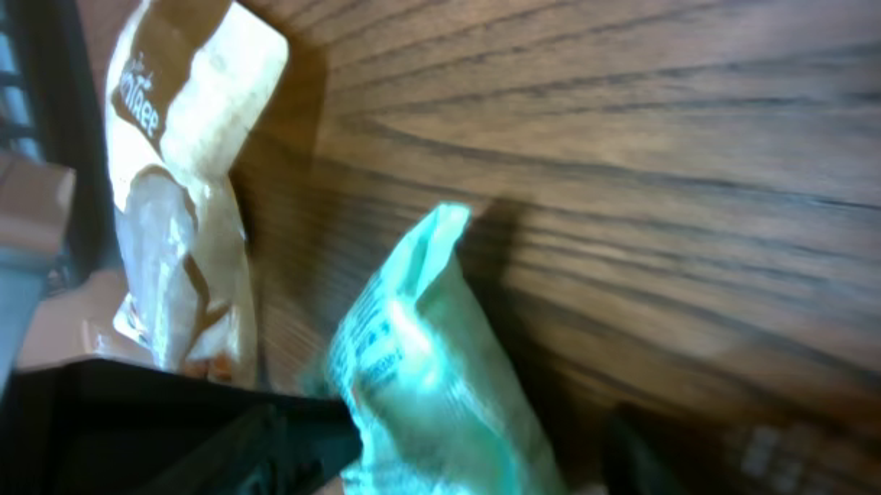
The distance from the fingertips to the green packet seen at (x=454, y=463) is 9mm.
